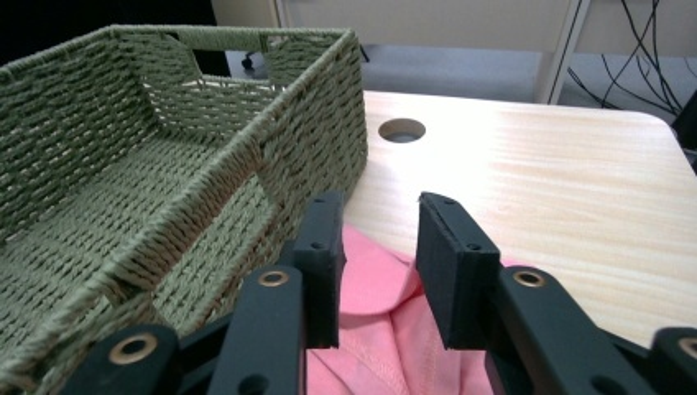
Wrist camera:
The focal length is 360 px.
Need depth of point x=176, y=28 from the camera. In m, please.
Somewhere near 0.322m.
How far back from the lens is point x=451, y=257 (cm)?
The camera is 7.7cm from point x=451, y=257.
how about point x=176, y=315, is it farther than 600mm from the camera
no
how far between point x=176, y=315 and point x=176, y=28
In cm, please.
Somewhere around 25.1cm.
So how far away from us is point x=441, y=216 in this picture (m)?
The depth is 0.088m.
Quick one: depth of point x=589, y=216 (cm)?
It's 26.8cm away.
